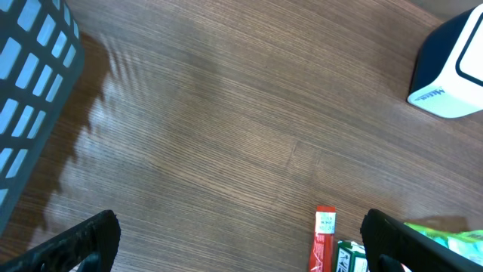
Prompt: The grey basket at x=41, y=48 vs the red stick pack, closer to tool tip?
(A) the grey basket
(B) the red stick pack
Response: A

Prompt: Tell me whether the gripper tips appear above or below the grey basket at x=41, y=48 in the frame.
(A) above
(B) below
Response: B

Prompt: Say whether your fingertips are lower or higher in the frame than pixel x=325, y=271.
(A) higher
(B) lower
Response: A

